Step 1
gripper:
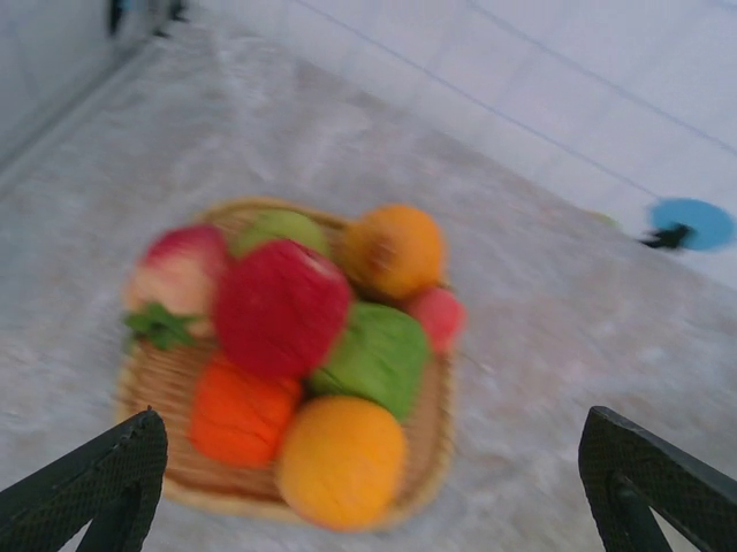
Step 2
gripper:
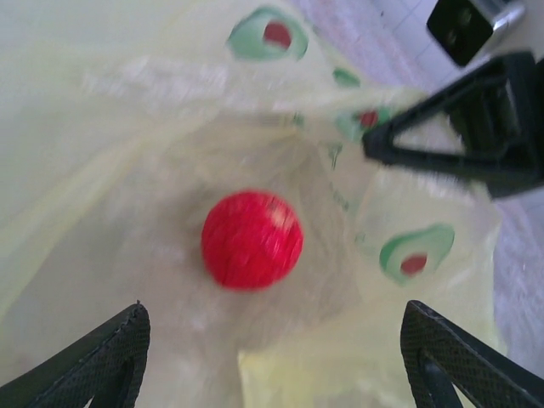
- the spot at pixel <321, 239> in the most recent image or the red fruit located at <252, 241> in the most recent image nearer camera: The red fruit located at <252, 241> in the most recent image.
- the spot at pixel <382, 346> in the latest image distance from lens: 27.1 centimetres.
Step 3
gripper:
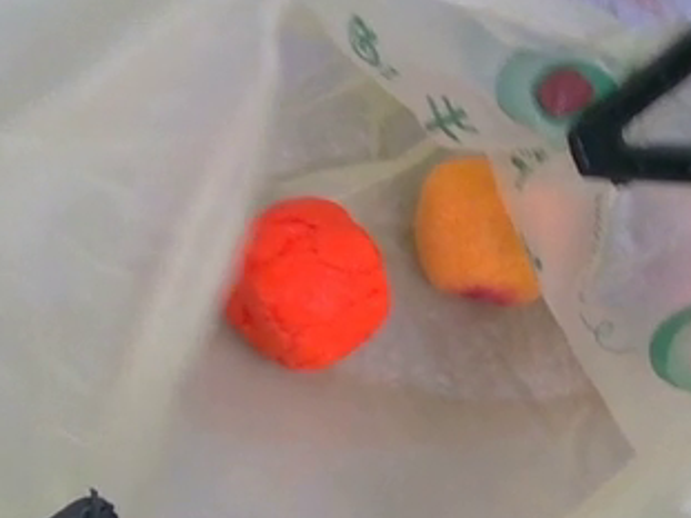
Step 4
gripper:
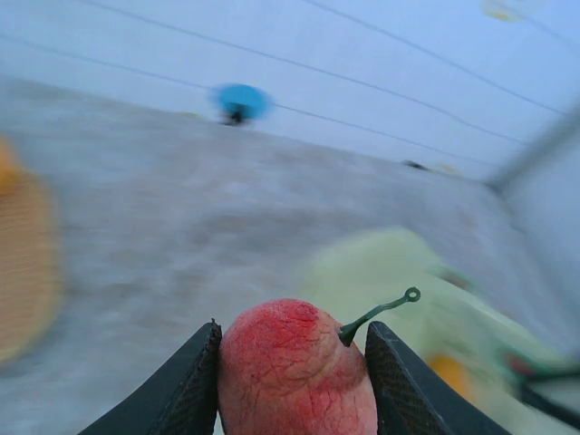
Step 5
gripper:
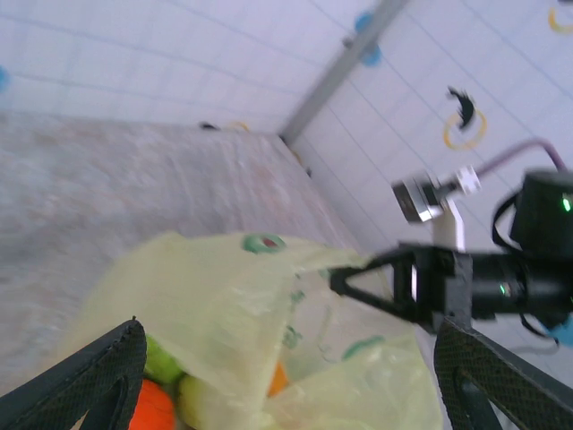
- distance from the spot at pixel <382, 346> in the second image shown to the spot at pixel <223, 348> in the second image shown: 13.6 centimetres.
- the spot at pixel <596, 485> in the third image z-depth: 34.5 centimetres.
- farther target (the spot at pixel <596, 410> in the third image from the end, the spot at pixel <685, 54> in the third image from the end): The spot at pixel <596, 410> in the third image from the end.
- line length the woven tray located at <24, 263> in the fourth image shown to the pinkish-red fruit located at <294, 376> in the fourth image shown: 30.7 centimetres.
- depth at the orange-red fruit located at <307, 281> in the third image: 30.0 centimetres.
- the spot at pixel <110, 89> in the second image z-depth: 26.8 centimetres.
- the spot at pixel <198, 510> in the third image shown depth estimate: 30.1 centimetres.
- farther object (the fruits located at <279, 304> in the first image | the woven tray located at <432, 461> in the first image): The woven tray.
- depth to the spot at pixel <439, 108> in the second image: 17.5 centimetres.
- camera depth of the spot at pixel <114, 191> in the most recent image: 46.1 centimetres.
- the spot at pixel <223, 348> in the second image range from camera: 21.5 centimetres.
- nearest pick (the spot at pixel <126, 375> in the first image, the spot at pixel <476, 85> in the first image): The spot at pixel <126, 375> in the first image.
